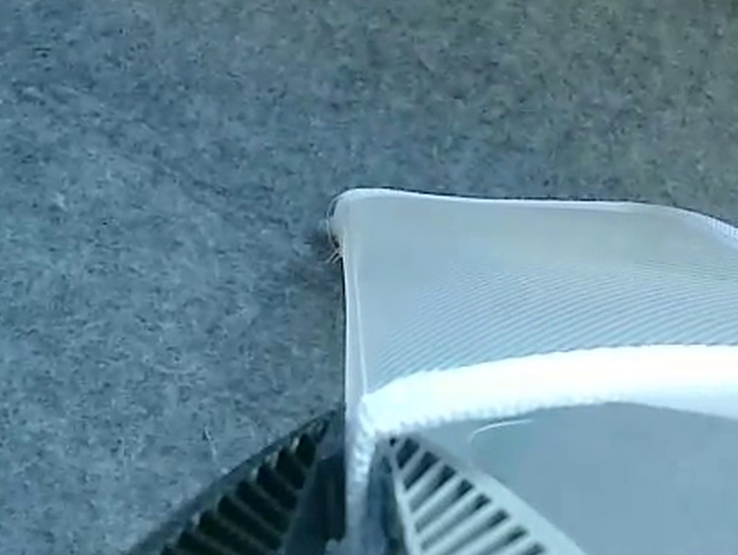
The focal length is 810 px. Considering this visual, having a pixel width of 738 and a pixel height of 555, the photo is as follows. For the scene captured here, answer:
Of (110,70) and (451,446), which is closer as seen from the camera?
(451,446)

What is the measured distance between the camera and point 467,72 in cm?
34.3

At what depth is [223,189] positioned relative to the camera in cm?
31.6

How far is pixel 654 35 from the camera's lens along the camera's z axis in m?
0.36

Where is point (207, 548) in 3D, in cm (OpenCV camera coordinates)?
(-2.0, 3.3, 9.7)

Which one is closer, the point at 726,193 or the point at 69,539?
the point at 69,539

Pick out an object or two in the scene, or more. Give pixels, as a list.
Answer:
- pouch [609, 318]

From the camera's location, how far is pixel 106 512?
0.28m

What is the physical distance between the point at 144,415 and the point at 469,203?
0.472ft

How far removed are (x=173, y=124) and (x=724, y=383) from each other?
0.819ft

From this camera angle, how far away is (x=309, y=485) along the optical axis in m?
0.11

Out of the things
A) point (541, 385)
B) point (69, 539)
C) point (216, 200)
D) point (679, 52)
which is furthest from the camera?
point (679, 52)

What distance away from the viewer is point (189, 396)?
0.964 ft

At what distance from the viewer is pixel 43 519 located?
0.28 m

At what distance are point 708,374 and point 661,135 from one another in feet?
0.82

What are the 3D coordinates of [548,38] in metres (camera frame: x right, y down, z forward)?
(0.077, -0.102, 0.352)

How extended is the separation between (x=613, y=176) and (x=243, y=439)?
18.4cm

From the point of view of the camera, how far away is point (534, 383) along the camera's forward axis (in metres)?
0.12
